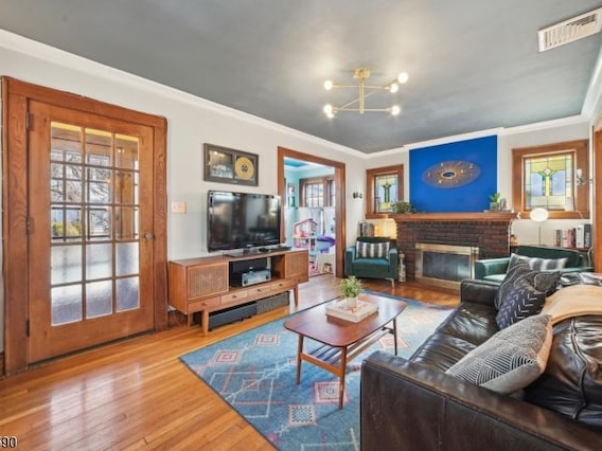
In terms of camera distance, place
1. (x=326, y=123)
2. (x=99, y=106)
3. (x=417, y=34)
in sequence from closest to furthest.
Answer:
(x=417, y=34), (x=99, y=106), (x=326, y=123)

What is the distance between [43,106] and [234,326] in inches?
98.6

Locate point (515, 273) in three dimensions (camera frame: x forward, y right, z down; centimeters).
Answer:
(222, 162, 36)

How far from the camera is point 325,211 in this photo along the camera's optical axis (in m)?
7.14

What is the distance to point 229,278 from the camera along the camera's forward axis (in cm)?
322

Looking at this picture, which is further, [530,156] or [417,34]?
[530,156]

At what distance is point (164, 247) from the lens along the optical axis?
2946mm

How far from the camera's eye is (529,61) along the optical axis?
246 centimetres

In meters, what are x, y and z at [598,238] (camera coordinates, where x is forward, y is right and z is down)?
(3.28, 3.31, 0.15)

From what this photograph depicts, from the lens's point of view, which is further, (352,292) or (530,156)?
(530,156)

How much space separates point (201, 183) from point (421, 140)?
368cm

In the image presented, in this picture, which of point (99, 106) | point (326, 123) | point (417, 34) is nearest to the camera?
point (417, 34)

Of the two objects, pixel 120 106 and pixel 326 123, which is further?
pixel 326 123

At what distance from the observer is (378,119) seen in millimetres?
3852

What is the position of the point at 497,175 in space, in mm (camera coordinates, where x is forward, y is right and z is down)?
(4442, 2972, -762)

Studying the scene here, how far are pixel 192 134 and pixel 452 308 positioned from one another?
3689mm

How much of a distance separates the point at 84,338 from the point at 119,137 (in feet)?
5.87

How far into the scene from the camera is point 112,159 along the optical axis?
2629 millimetres

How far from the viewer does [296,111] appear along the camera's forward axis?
3.54 m

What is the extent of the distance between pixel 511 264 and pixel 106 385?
358cm

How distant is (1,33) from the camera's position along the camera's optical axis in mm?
2028

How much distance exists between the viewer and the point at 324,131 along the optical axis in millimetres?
4386

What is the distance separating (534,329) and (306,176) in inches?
260
